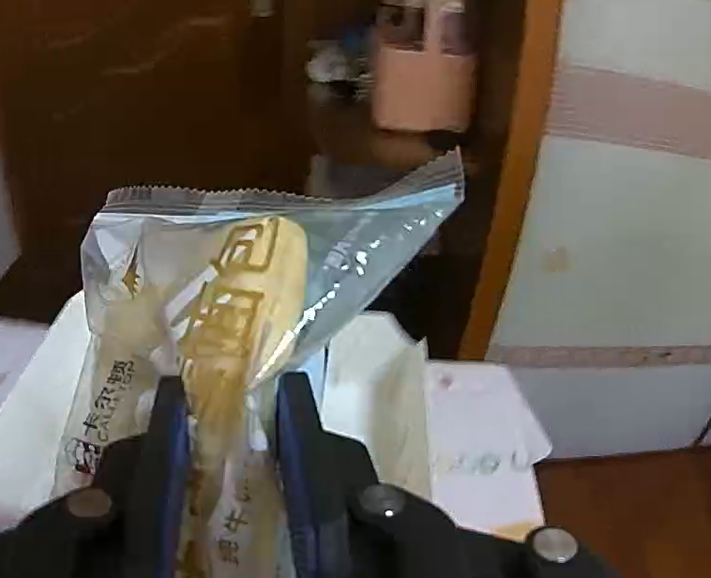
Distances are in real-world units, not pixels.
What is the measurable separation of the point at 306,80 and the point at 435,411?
1066 millimetres

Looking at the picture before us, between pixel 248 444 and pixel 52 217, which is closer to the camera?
pixel 248 444

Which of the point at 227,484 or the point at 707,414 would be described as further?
the point at 707,414

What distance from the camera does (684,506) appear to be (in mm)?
1232

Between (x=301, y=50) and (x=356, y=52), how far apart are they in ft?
0.536

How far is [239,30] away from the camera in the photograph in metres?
1.308

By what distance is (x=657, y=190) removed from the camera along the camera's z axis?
90.2cm

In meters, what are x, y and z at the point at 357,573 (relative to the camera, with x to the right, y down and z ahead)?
(0.002, 0.038, 0.071)

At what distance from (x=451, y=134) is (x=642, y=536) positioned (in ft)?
3.370

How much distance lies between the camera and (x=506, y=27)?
77.9cm

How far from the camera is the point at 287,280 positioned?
12.1 centimetres

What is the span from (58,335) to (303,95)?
109.6 cm

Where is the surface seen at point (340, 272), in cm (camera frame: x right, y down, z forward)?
(-0.3, -0.4, 12.8)

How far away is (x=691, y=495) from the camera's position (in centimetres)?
125.8

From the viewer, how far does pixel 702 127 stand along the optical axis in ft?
2.737

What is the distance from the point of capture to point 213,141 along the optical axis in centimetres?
148.0

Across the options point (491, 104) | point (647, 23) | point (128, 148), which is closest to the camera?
point (647, 23)

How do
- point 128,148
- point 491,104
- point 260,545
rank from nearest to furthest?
point 260,545 < point 491,104 < point 128,148

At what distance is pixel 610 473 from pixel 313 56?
1252mm

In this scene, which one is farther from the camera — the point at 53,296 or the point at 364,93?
the point at 53,296

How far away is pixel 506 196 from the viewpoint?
0.876 metres

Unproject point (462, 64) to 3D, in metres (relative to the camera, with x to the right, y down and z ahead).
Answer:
(0.196, -0.374, 0.918)

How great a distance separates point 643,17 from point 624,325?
1.939 ft
